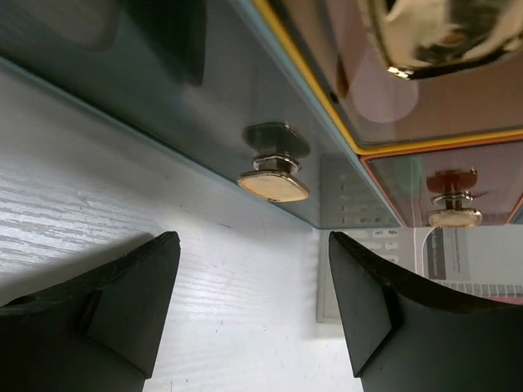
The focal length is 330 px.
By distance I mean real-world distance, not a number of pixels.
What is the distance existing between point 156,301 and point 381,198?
140 mm

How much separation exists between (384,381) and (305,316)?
212mm

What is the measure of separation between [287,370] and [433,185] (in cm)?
17.4

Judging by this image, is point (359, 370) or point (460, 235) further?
point (460, 235)

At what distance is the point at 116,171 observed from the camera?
132mm

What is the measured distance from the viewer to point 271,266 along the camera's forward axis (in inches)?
9.40

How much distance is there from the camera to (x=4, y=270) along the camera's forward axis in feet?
0.32

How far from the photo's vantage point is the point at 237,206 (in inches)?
8.13

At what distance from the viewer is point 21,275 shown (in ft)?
0.33

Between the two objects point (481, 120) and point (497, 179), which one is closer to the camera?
point (481, 120)

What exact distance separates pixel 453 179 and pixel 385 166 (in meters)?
0.04

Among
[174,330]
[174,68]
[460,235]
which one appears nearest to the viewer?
[174,68]

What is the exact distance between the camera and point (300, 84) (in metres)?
0.10

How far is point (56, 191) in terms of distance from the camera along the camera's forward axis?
111mm

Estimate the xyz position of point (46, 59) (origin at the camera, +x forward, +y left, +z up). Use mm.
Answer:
(96, 63, 40)

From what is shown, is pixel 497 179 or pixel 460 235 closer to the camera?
pixel 497 179

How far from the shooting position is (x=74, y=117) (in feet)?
0.39

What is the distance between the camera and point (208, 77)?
0.313ft

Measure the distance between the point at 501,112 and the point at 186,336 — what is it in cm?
15.9

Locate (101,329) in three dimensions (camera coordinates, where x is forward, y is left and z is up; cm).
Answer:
(8.0, 4.0, -3.3)

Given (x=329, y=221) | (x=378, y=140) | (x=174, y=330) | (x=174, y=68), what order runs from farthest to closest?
(x=329, y=221)
(x=174, y=330)
(x=378, y=140)
(x=174, y=68)

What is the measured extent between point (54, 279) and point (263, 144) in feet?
0.30

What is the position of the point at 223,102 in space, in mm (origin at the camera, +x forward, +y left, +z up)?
(109, 13, 31)
